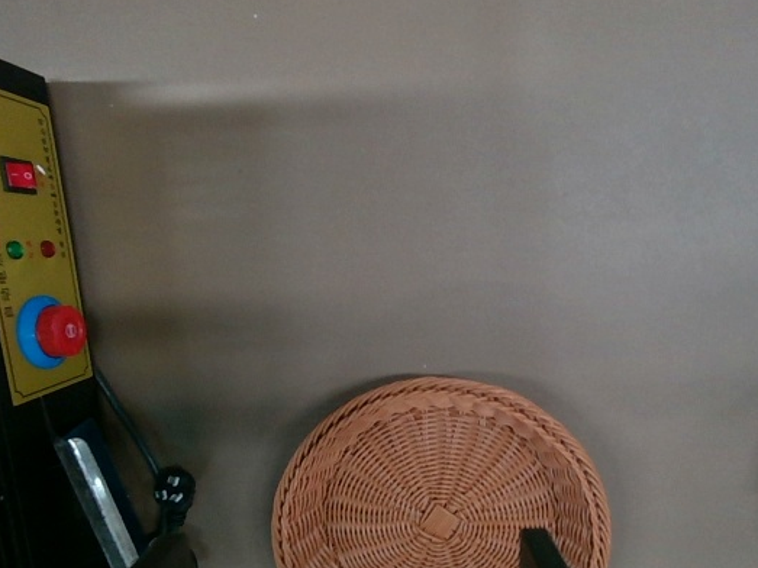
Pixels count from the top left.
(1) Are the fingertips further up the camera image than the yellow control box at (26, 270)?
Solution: No
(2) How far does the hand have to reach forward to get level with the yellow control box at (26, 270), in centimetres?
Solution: 28.0 centimetres
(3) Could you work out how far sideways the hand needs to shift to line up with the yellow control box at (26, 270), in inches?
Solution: Left 11.6 inches
